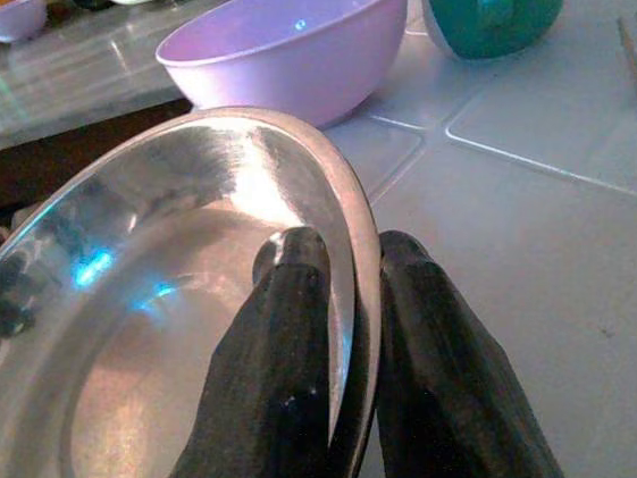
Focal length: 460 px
- What's farther from the viewpoint: the point at (123, 307) or the point at (370, 139)?
= point at (370, 139)
- Camera distance of the point at (41, 229) in metres? Digits only.
= 0.171
- Quick one: the point at (135, 72) or the point at (520, 14), which is farther out from the camera?
= point at (135, 72)
